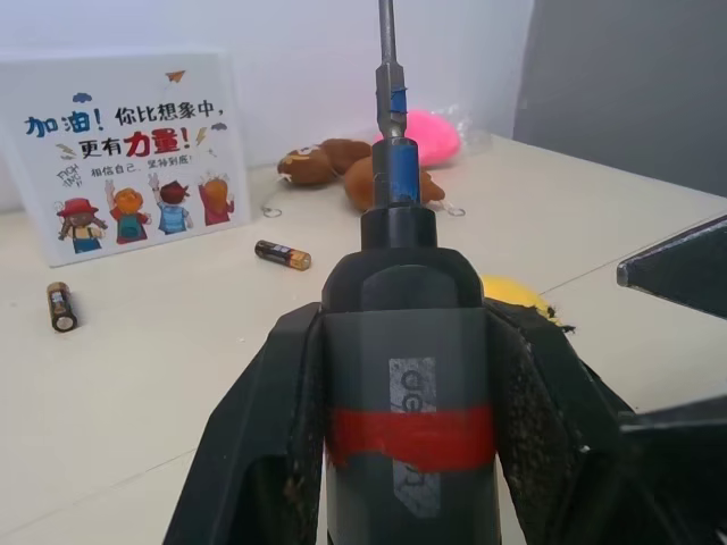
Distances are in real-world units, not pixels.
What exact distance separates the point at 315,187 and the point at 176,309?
25.5 centimetres

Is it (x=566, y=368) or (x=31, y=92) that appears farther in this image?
(x=31, y=92)

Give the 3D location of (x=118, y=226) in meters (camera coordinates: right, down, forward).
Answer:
(-0.202, -0.039, 0.372)

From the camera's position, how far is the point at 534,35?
2.434 feet

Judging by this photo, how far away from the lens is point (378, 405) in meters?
0.08

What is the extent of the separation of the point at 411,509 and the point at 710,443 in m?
0.04

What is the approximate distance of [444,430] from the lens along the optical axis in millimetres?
76

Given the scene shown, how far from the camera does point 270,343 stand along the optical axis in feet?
0.26

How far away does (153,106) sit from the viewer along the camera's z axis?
0.35 metres

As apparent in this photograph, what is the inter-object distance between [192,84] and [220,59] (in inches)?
1.23

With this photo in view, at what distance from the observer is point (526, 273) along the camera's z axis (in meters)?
0.35

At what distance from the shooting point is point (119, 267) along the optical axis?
36.0 cm

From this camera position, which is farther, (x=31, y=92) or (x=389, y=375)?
(x=31, y=92)

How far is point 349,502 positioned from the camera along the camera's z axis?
3.16 inches

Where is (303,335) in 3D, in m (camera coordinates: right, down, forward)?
(-0.010, 0.011, 0.081)

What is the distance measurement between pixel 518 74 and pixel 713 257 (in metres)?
0.79

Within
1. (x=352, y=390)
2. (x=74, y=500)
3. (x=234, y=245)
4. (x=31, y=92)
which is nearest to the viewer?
(x=352, y=390)

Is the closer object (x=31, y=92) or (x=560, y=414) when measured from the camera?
(x=560, y=414)

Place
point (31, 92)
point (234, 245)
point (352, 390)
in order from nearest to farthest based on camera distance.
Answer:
point (352, 390) < point (31, 92) < point (234, 245)

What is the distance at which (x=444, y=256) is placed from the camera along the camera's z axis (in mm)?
89

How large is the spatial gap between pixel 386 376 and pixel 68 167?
0.36 metres

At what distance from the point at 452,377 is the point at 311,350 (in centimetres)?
2.5

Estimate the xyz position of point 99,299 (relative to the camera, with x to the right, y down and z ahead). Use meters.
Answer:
(-0.188, 0.019, 0.320)
